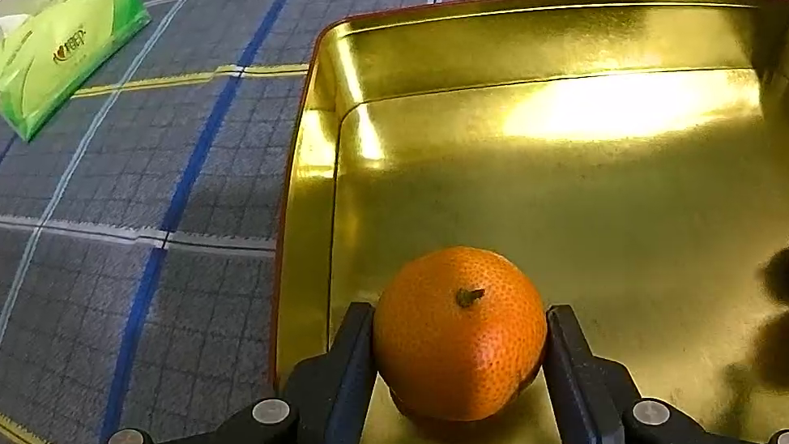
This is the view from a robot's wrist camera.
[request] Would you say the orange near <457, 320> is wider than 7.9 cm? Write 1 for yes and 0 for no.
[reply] 0
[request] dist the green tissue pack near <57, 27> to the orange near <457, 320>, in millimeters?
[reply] 336 mm
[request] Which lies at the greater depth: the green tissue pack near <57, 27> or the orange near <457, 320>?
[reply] the green tissue pack
